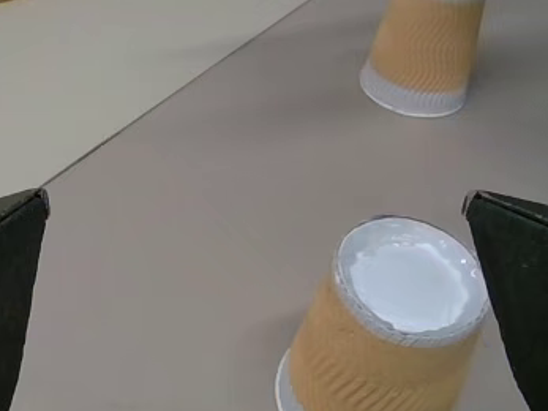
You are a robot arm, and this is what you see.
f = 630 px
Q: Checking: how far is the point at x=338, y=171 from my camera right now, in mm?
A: 372 millimeters
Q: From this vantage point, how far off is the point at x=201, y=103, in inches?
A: 16.0 inches
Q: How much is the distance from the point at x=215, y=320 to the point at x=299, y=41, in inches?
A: 10.3 inches
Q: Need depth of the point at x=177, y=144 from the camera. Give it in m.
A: 0.376 meters
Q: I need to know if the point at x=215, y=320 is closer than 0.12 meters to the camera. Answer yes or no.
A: no
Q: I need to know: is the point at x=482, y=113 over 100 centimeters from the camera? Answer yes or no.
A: no
